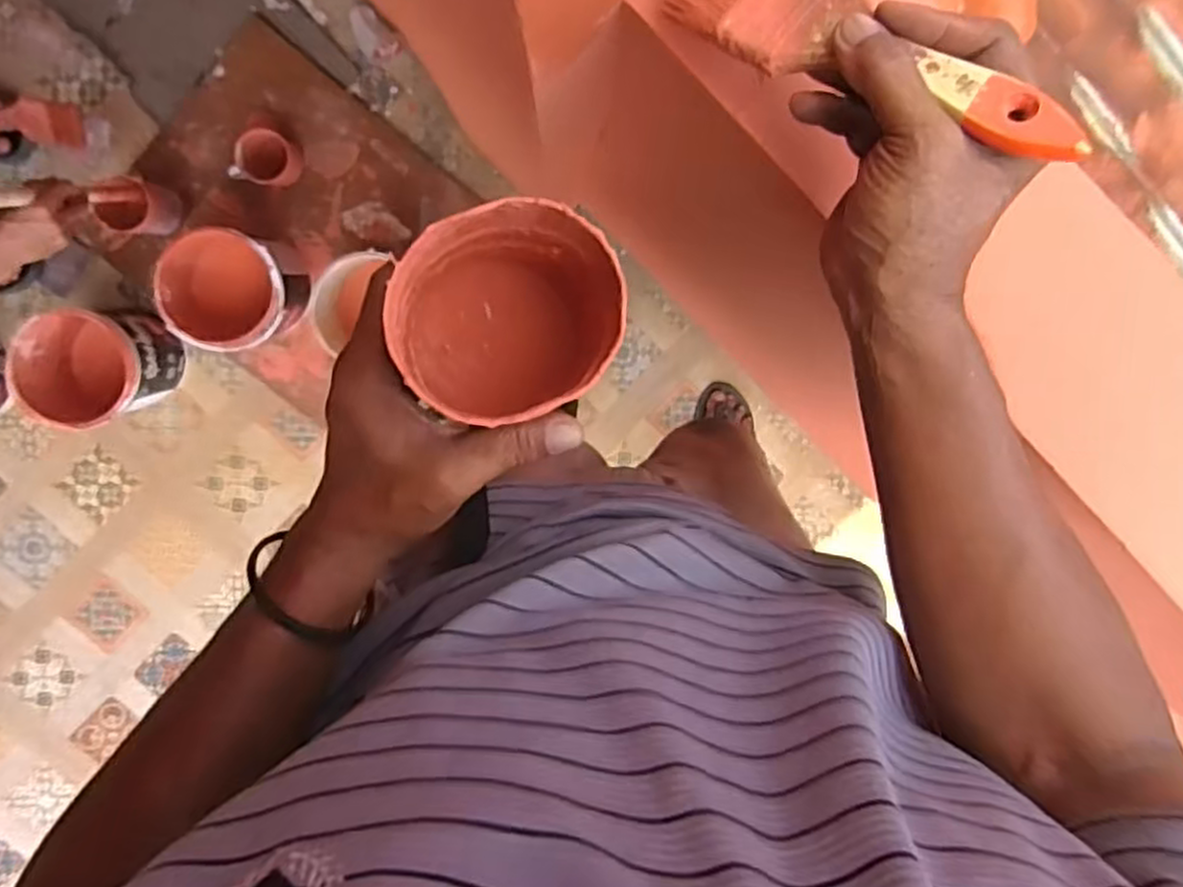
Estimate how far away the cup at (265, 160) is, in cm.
128.4
